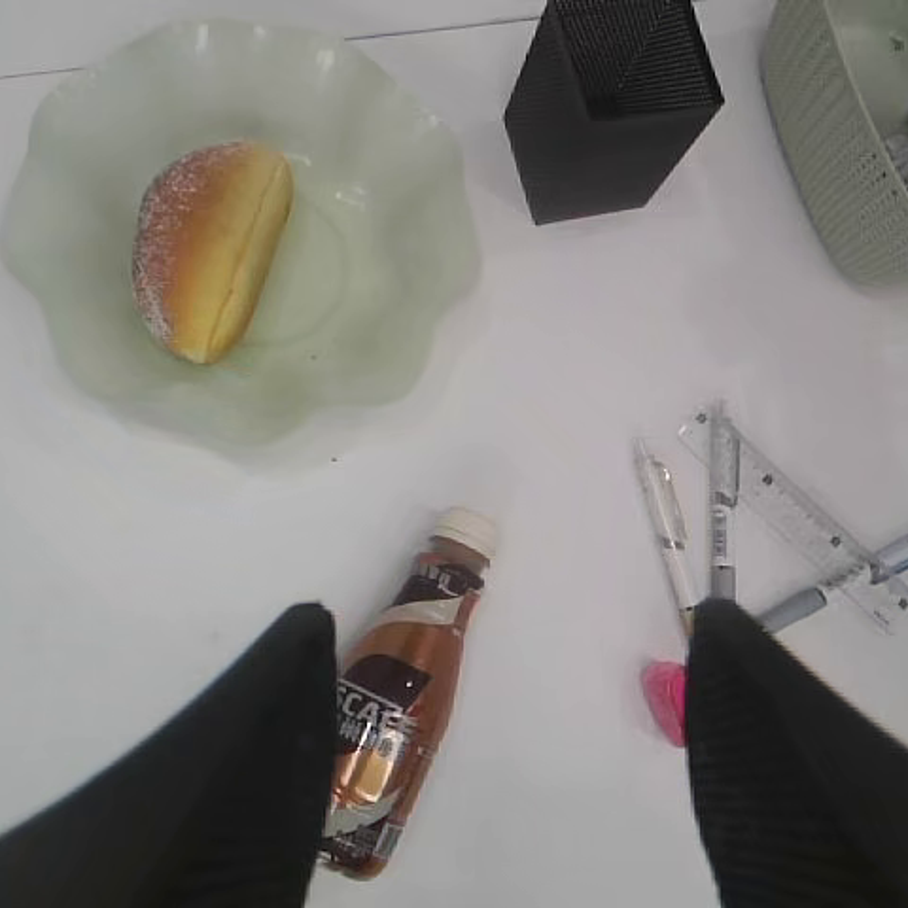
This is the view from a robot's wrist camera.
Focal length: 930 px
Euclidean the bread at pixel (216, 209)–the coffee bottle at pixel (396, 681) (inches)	9
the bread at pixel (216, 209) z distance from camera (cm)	43
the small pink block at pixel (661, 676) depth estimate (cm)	47
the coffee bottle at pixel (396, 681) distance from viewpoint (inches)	16
